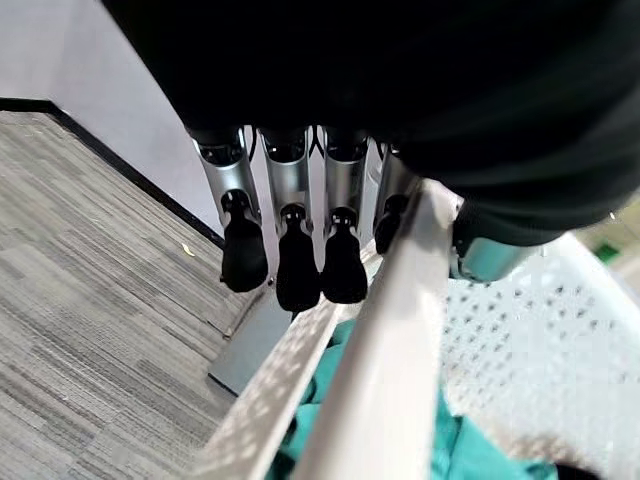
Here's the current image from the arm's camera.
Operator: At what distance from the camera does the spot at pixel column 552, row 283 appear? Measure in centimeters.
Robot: 16.5 cm
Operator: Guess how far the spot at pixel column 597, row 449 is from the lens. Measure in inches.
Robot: 7.7 in
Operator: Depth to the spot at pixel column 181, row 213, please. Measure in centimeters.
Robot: 121.5 cm
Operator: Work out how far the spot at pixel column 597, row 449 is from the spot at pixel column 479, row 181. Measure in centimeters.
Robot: 23.0 cm
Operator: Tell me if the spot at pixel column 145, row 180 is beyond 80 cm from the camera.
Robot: yep
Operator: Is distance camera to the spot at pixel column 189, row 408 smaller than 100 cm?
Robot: yep
